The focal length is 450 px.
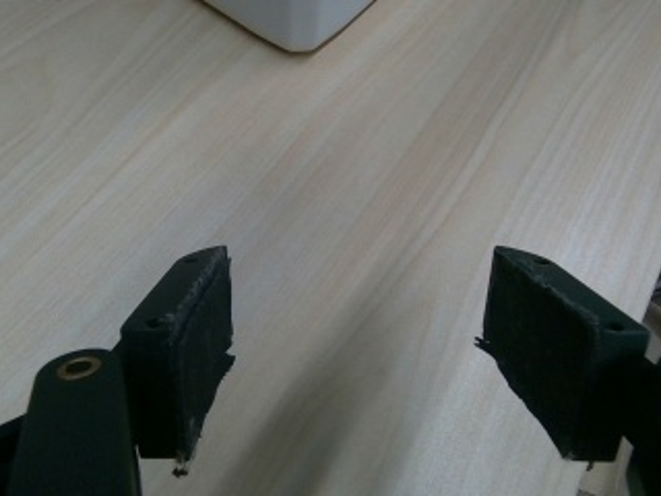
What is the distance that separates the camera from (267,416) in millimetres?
139

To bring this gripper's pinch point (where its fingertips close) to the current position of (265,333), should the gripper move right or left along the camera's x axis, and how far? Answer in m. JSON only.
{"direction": "left", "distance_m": 0.029}

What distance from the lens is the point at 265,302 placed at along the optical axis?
152 mm

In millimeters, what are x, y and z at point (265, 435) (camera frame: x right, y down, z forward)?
(-20, 58, 137)

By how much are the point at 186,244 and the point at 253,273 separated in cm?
2.6

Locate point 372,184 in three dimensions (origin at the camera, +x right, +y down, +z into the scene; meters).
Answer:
(0.016, -0.024, 0.174)

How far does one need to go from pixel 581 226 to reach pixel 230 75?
0.154 m

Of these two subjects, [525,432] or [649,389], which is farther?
[525,432]

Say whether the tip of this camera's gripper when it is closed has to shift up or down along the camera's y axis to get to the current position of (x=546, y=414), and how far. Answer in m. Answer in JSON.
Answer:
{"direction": "down", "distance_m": 0.023}

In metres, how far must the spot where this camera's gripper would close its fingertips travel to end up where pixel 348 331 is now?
0.045

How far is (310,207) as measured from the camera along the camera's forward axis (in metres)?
0.167

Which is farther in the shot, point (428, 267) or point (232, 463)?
point (428, 267)

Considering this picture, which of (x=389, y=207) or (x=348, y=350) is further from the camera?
(x=389, y=207)

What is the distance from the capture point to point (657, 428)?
63mm

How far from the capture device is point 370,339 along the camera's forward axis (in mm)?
152

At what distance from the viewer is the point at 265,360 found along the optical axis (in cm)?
14.6

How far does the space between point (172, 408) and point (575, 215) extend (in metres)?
0.167

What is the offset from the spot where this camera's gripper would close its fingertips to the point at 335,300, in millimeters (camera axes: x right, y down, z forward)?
(-6, 12, 43)

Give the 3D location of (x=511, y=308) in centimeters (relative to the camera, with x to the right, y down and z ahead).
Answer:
(3.6, 1.2, 9.1)

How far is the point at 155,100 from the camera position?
0.178 metres

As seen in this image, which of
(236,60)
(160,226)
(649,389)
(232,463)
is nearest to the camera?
(649,389)

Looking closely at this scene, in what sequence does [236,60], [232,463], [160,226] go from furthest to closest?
1. [236,60]
2. [160,226]
3. [232,463]

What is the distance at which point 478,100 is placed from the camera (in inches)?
7.66

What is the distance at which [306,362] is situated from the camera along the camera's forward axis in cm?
14.7

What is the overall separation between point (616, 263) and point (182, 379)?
16.7 centimetres

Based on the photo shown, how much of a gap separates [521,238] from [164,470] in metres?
0.146

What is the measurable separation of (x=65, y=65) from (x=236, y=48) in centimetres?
7.1
